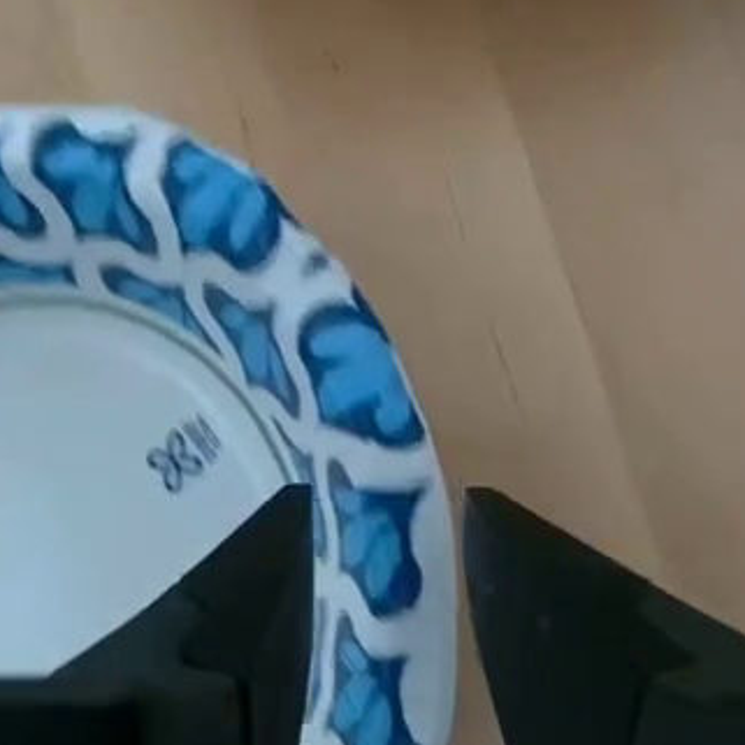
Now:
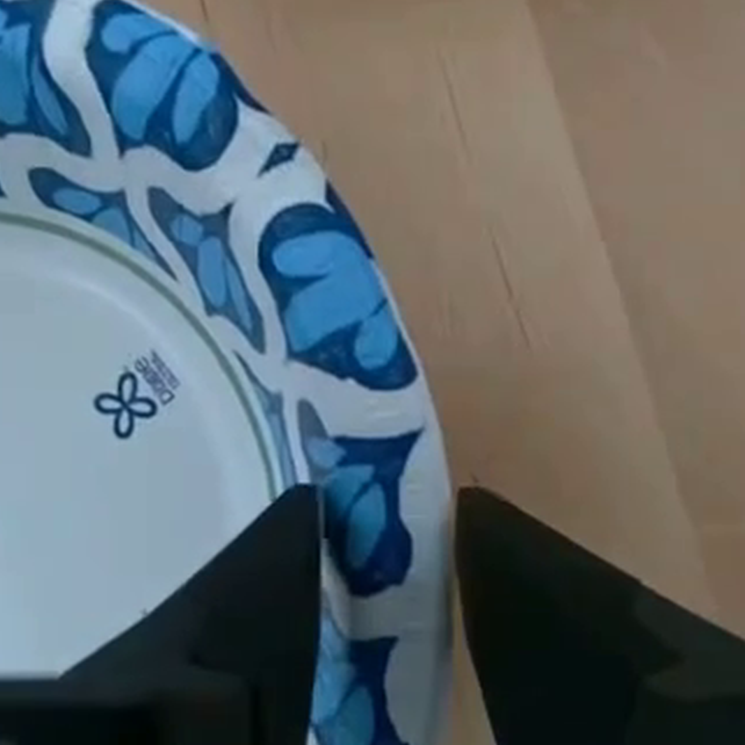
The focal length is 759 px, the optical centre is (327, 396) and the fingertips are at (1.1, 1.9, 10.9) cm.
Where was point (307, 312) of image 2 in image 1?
[336, 386]
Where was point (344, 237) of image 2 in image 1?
[367, 328]
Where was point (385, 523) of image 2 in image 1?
[399, 559]
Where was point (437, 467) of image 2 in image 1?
[442, 513]
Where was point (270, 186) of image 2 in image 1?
[306, 287]
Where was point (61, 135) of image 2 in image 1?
[134, 242]
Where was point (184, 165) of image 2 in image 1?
[236, 268]
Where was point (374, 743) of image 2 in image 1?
[392, 744]
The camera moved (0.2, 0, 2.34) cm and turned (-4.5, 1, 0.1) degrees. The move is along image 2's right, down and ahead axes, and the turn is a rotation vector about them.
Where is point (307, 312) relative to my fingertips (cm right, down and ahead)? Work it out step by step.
In image 1: (336, 386)
Lens distortion: small
Without the rotation = (336, 386) rotated by (4.5, -1, -0.1) degrees = (323, 326)
Disparity in x = 323 − 307 = 16 px
Pixels from centre = 323 − 327 = -4 px
Depth = (focal length × move right − pixels from centre × move ahead) ÷ disparity = (759 × 0.2 − (-4) × 2.34) ÷ 16 = (151.8 − (-9.36)) ÷ 16 = 161.16 ÷ 16 = 10.1 cm
Right of the camera = (x − centre x) × depth ÷ focal length = (307 − 327) × 10.1 ÷ 759 = -0.3 cm
Down from the camera = (y − centre y) × depth ÷ focal length = (312 − 396) × 10.1 ÷ 759 = -1.1 cm
From the fingertips = (right, down, depth) − fingertips = (-0.3, -1.1, 10.1) − (1.1, 1.9, 10.9) = (-1.4, -3.0, -0.8) cm
Would closing now pinch that exact spot? no
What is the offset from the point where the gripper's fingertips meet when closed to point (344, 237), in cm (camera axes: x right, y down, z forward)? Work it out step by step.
In image 1: (367, 328)
Lens distortion: small
Without the rotation = (367, 328) rotated by (4.5, -1, -0.1) degrees = (354, 267)
Disparity in y = 267 − 237 = 30 px
Pixels from centre = 267 − 396 = -129 px
Depth = (focal length × move down − pixels from centre × move ahead) ÷ disparity = (759 × 0 − (-129) × 2.34) ÷ 30 = (0 − (-301.86)) ÷ 30 = 301.86 ÷ 30 = 10.1 cm
Right of the camera = (x − centre x) × depth ÷ focal length = (344 − 327) × 10.1 ÷ 759 = 0.2 cm
Down from the camera = (y − centre y) × depth ÷ focal length = (237 − 396) × 10.1 ÷ 759 = -2.1 cm
From the fingertips = (right, down, depth) − fingertips = (0.2, -2.1, 10.1) − (1.1, 1.9, 10.9) = (-0.9, -4.0, -0.8) cm
Would closing now pinch that exact spot? no
